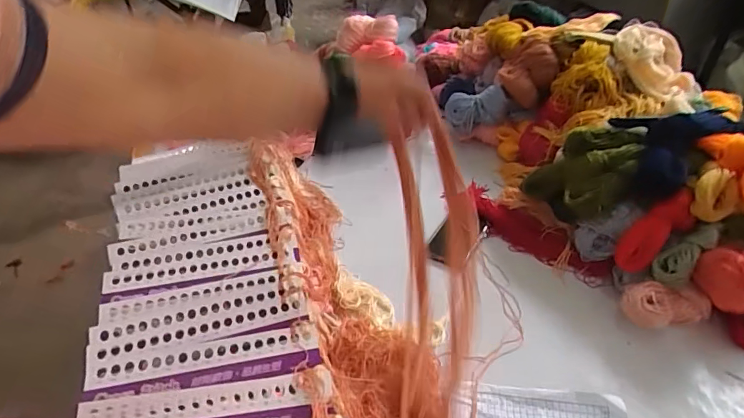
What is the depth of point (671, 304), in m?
0.57
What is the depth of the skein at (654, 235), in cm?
61.9
